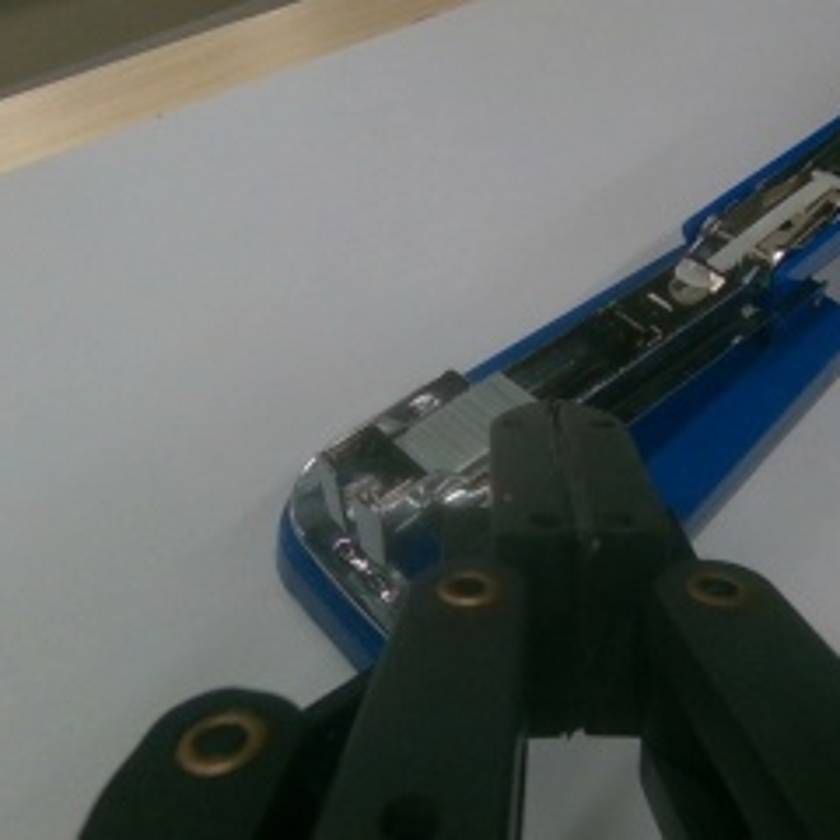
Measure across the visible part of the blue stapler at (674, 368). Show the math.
True size ≈ 4.5 cm
Edges: (620, 285), (744, 475)
Apparent size = √((744 − 620)² + (475 − 285)²) = 227 px
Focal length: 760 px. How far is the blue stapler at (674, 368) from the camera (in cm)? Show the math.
Depth = focal length × true size ÷ apparent size = 760 × 4.5 ÷ 227 = 15.1 cm
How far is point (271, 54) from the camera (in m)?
0.336
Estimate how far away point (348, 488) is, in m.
0.101
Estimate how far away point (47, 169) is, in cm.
23.5
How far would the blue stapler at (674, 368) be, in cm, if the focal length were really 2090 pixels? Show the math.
Depth = focal length × true size ÷ apparent size = 2090 × 4.5 ÷ 227 = 41.4 cm
